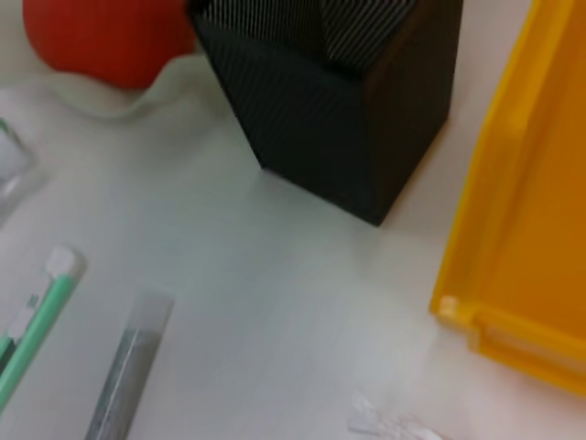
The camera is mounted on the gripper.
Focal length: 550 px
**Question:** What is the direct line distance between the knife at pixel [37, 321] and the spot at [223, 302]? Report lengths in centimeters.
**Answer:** 9.2

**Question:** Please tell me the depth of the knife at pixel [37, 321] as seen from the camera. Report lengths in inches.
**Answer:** 10.7

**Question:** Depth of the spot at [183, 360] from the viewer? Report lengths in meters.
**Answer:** 0.257

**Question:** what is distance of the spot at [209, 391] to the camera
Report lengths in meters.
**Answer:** 0.250

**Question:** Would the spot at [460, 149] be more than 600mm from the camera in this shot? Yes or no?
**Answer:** No.

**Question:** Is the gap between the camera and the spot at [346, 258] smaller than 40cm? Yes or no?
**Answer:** Yes.

